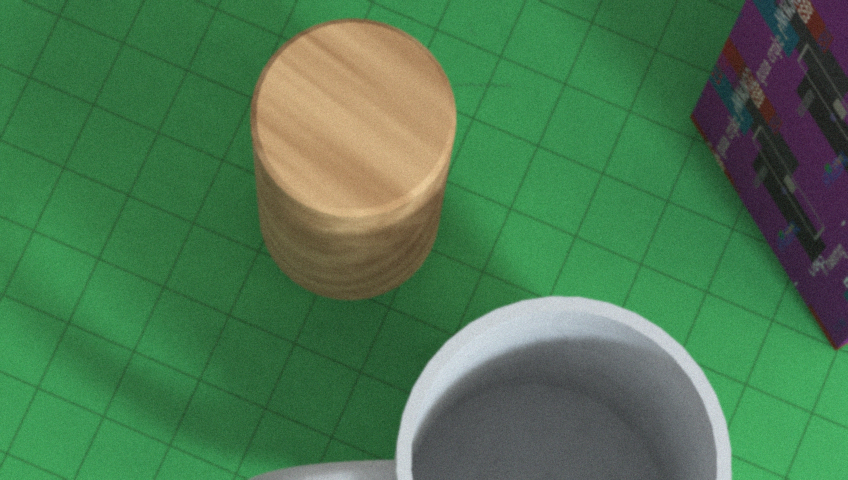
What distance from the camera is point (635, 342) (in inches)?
23.77

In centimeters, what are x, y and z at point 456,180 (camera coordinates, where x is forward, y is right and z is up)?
(69.6, 0.8, 1.5)

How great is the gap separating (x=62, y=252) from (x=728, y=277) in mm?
162

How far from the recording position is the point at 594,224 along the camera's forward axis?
0.695 meters

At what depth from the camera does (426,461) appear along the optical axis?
67.6 cm

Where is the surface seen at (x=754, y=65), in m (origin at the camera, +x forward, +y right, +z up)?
(0.627, 0.073, 0.039)

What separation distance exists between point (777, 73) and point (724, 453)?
86mm

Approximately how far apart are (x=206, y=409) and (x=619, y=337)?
121 millimetres

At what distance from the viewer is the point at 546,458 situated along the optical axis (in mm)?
677

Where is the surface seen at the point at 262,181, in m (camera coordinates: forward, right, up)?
(0.622, -0.035, 0.013)

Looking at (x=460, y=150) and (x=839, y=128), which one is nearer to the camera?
(x=839, y=128)

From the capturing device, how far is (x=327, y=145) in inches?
23.77

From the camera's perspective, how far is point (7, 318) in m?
0.684

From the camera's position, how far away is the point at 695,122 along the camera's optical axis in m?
0.698

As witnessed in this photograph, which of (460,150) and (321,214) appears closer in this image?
(321,214)

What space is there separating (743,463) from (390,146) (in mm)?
137

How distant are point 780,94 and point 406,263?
102 millimetres

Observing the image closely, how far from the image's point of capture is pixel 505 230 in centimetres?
69.3

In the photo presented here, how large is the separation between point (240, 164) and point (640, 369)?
4.97 inches

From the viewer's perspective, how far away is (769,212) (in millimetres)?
678
